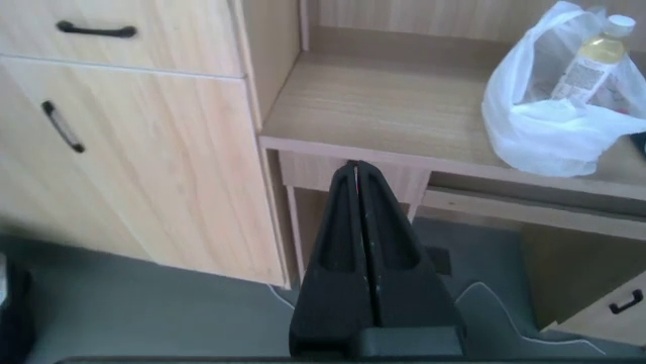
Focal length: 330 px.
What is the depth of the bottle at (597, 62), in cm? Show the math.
Real span ≈ 5.7 cm
Edge pixels: (580, 48), (610, 72)
Apparent span = √((610 - 580)² + (72 - 48)²) = 38 px
Distance = focal length · real span / apparent span = 330 · 5.7 / 38 = 49.5 cm
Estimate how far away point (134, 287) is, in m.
1.019
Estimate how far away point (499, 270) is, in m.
1.048
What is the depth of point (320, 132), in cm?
54.5
